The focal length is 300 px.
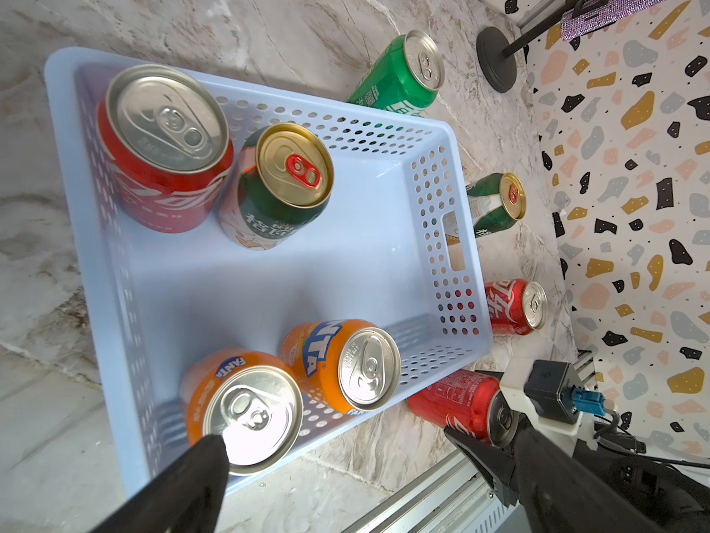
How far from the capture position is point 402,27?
1.477ft

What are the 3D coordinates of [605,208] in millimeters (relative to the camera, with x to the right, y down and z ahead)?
(541, -116, 619)

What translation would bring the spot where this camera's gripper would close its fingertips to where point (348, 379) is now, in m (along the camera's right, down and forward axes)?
(-0.009, 0.018, 0.107)

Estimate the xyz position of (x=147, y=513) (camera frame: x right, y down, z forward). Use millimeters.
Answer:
(-44, 49, 64)

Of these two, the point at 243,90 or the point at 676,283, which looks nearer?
the point at 243,90

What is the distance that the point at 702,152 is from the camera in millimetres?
501

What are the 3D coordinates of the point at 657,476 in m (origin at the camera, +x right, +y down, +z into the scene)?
(0.231, 0.150, 0.209)

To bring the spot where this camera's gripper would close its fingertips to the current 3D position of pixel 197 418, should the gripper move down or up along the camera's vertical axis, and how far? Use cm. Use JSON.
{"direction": "down", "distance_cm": 2.1}

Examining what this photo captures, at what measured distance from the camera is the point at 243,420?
0.164m

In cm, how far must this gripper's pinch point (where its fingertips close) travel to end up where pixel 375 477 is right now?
28.8

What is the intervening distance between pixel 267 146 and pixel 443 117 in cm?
37.6

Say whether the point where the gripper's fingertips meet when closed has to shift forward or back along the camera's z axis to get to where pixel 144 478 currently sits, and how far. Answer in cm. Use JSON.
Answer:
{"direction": "forward", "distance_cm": 7.1}

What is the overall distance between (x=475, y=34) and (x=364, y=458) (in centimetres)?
67.9

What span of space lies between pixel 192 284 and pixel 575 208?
77.2 cm

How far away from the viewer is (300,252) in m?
0.314

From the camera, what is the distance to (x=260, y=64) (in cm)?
32.3

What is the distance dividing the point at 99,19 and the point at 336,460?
41.8 centimetres

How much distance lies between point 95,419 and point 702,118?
35.75 inches

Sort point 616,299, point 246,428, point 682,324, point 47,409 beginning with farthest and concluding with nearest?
point 616,299 → point 682,324 → point 47,409 → point 246,428

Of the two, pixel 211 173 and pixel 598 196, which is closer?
pixel 211 173

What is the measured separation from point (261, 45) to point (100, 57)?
7.31 inches

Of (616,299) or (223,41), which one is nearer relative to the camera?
(223,41)

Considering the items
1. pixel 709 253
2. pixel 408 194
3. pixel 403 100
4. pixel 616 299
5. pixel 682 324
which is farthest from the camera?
pixel 616 299

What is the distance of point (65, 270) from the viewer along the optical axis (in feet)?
0.731

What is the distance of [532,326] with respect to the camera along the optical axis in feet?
1.113

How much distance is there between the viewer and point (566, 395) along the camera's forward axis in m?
0.209

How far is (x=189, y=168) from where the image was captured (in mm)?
167
